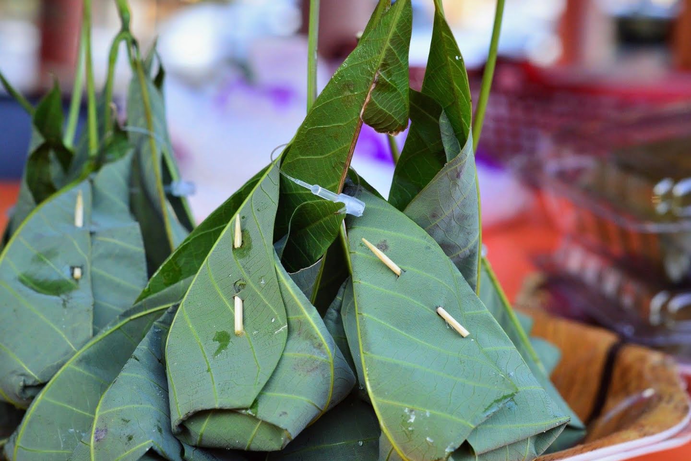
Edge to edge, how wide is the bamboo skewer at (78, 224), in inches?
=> 0.2 inches
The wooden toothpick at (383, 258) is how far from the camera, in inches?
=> 17.5 inches
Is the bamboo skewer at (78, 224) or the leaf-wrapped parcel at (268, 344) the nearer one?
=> the leaf-wrapped parcel
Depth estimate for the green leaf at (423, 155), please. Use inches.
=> 19.2 inches
